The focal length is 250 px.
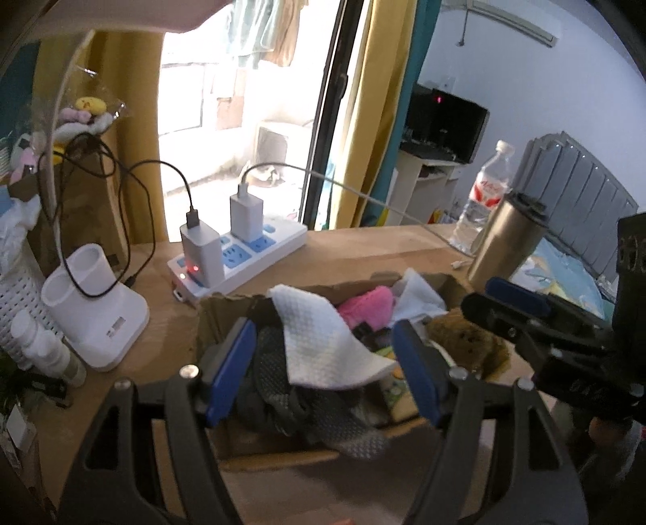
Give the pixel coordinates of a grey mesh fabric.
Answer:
(283, 387)

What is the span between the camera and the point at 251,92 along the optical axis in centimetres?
132.6

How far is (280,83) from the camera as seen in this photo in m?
1.207

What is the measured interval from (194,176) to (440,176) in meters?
1.892

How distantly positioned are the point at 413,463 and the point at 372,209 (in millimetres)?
1067

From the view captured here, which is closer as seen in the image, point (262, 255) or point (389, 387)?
point (389, 387)

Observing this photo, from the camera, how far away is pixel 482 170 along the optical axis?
34.3 centimetres

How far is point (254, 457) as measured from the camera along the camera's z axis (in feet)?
0.421

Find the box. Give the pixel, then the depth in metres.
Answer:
[226,311], 0.185 metres

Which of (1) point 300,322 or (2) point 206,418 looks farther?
(1) point 300,322

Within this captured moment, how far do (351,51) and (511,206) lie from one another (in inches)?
38.04

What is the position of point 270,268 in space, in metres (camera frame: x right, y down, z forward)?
(-0.065, 0.010, 0.314)

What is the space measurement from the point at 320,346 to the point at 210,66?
6.098 ft

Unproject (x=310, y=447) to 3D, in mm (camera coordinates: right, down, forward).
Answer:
(-8, 138, 145)

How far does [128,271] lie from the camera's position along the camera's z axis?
25.1 centimetres

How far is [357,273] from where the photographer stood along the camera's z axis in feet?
1.103

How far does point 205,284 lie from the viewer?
0.762ft

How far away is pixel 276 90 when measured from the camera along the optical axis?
1.261 m

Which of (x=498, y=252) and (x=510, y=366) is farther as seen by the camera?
(x=498, y=252)

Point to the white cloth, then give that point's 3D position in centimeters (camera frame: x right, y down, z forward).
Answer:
[323,343], at (0.1, 5.5, 15.9)
